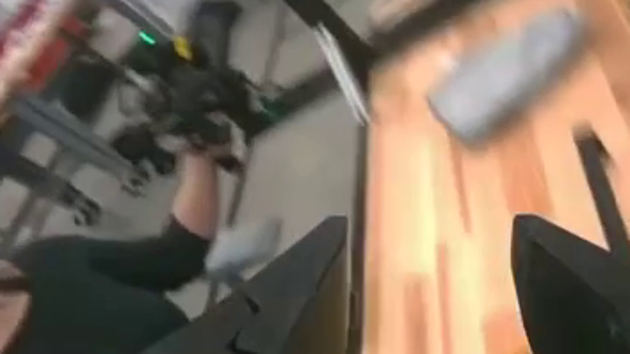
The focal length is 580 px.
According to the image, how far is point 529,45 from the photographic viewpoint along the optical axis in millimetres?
640

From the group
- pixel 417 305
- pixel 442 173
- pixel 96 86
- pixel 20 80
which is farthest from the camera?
pixel 96 86

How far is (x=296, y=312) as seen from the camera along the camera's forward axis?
6.9cm

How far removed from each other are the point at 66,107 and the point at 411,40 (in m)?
2.666

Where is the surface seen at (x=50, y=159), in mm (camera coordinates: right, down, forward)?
(-1317, -96, 3050)

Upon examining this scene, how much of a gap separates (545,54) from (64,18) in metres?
3.005

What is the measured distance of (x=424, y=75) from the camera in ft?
2.636

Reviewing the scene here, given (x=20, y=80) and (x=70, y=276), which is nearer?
(x=70, y=276)

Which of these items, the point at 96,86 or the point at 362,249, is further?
the point at 96,86

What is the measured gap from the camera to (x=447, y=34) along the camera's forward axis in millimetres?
821

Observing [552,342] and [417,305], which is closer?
[552,342]

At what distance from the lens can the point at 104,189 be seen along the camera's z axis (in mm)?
3157

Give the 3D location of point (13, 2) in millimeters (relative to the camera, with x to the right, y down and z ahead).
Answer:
(-1950, -1140, 3888)

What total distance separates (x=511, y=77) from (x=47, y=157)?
9.443 feet

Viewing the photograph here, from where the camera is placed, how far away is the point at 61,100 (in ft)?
10.256

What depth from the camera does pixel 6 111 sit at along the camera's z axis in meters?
2.910

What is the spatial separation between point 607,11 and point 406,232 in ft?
1.119

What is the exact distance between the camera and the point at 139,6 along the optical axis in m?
3.364

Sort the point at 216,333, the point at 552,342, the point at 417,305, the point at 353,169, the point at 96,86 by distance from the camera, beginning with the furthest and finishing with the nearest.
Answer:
the point at 96,86
the point at 353,169
the point at 417,305
the point at 552,342
the point at 216,333

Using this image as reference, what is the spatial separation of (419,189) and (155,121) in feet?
1.235

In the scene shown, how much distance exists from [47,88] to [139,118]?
2.558 metres

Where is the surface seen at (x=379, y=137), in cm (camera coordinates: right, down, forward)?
(9.1, -5.4, 79.4)

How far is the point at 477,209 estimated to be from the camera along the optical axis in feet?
1.966
